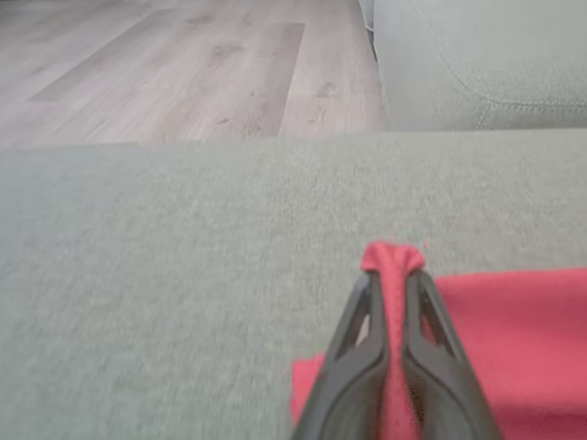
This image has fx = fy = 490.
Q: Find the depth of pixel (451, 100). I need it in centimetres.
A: The camera is separated from pixel (451, 100) by 53.2 cm.
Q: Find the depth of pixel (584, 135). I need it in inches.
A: In this image, the depth of pixel (584, 135) is roughly 12.0 in.
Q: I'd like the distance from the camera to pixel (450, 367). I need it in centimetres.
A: Measured from the camera, pixel (450, 367) is 7.6 cm away.
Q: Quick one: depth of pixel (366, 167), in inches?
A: The estimated depth of pixel (366, 167) from the camera is 11.1 in.
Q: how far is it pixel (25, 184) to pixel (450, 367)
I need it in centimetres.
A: As the crow flies, pixel (25, 184) to pixel (450, 367) is 29.4 cm.
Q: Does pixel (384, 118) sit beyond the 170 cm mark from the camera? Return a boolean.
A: False
